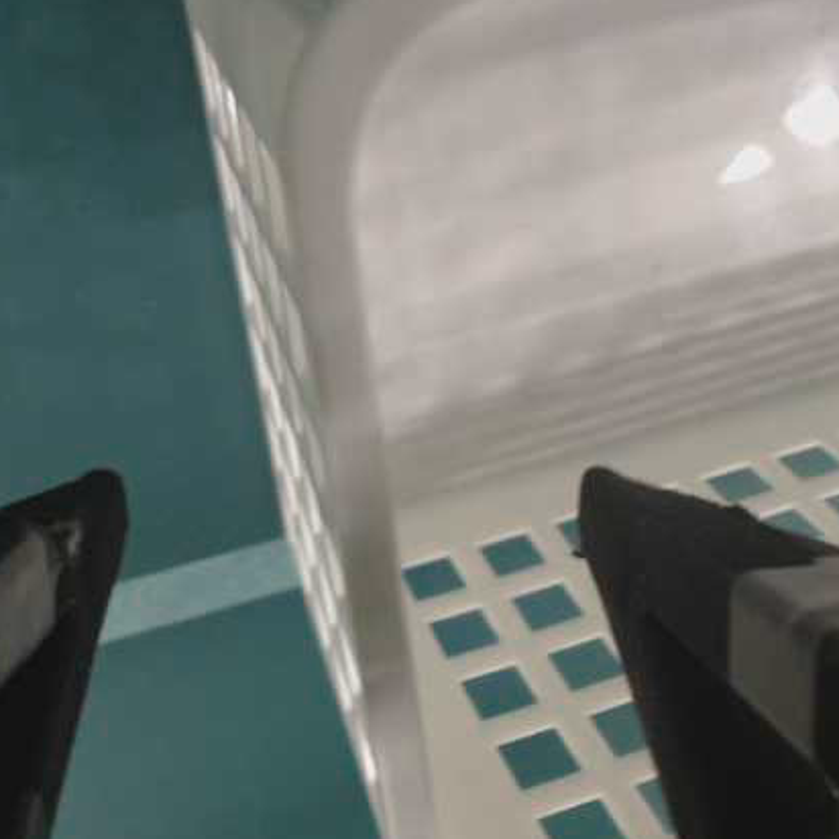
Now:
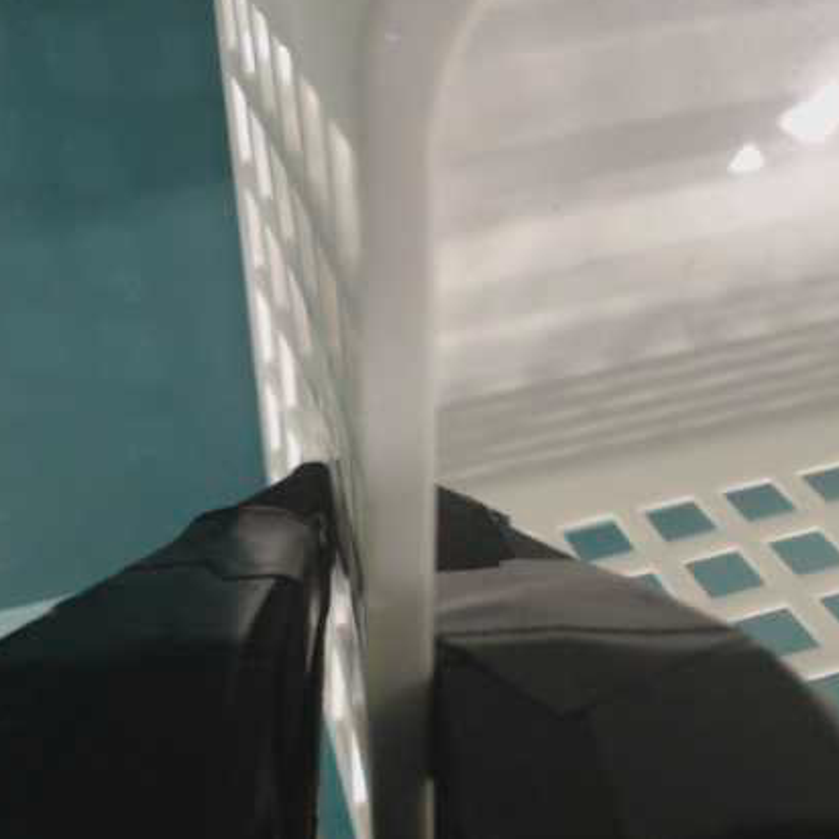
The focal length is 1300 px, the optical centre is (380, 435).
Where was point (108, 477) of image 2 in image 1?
[131, 478]
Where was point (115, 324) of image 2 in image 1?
[132, 337]
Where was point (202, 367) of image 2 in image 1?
[214, 374]
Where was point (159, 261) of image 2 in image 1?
[171, 278]
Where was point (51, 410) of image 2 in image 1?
[77, 418]
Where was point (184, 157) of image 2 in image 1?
[190, 182]
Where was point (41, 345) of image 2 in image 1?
[66, 358]
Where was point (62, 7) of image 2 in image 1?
[75, 51]
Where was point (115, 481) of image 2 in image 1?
[137, 482]
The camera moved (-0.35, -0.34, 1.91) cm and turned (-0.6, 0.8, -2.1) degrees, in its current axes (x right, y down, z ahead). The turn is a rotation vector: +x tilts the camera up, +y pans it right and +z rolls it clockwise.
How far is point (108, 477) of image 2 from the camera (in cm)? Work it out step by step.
Same point in image 1: (131, 478)
Lens distortion: small
Corrected for the turn = (131, 478) rotated by (0.6, -0.8, 2.1) degrees = (111, 455)
Parallax in y = 455 − 477 = -22 px
Pixels from centre = 455 − 435 = 20 px
Depth = (focal length × move down − pixels from centre × move ahead) ÷ parallax = (1300 × (-0.34) − 20 × 1.91) ÷ (-22) = (-442 − 38.2) ÷ (-22) = -480.2 ÷ (-22) = 21.8 cm
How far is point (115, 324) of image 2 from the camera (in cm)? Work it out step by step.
Same point in image 1: (132, 337)
Lens distortion: small
Corrected for the turn = (132, 337) rotated by (0.6, -0.8, 2.1) degrees = (117, 314)
Parallax in y = 314 − 324 = -10 px
Pixels from centre = 314 − 435 = -121 px
Depth = (focal length × move down − pixels from centre × move ahead) ÷ parallax = (1300 × (-0.34) − (-121) × 1.91) ÷ (-10) = (-442 − (-231.11)) ÷ (-10) = -210.89 ÷ (-10) = 21.1 cm
